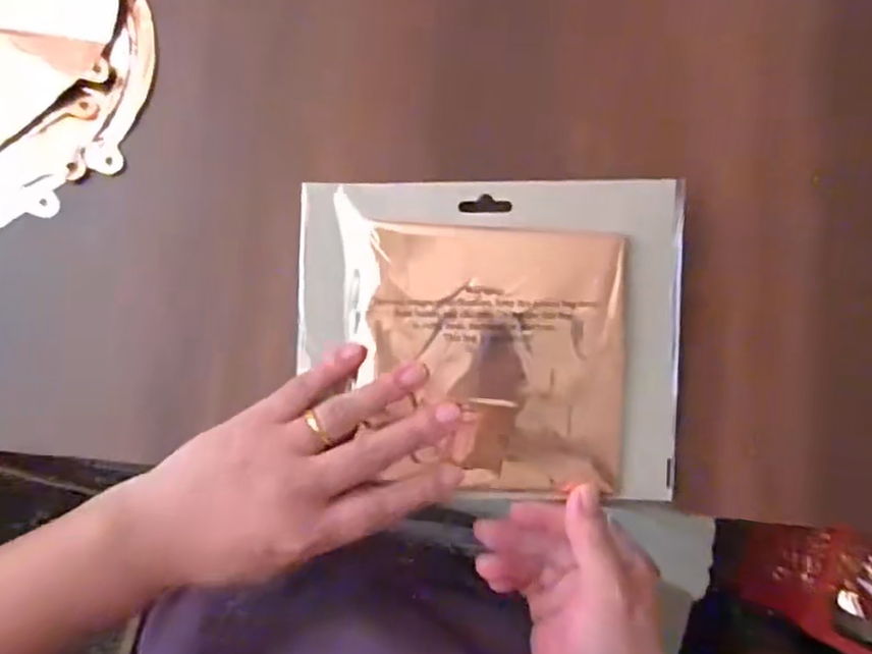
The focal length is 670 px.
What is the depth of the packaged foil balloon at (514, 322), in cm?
33.9
